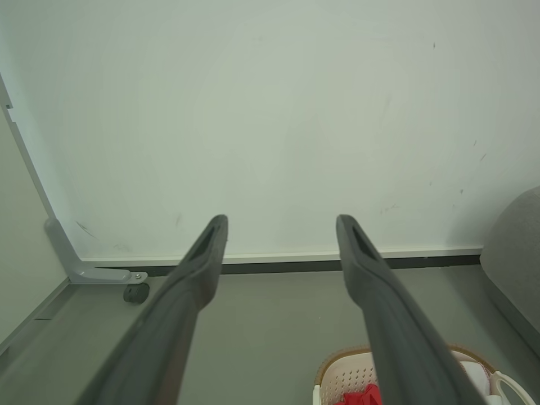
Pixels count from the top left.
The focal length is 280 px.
### Range to the spot at 474,39, in cm? Just the number.
52.6

### Does the camera see the spot at 476,256 at a greater distance than the spot at 509,20? Reply YES or NO.
YES

### Let me know the depth of the spot at 414,175. Report lengths in cm. Just the number.
65.3

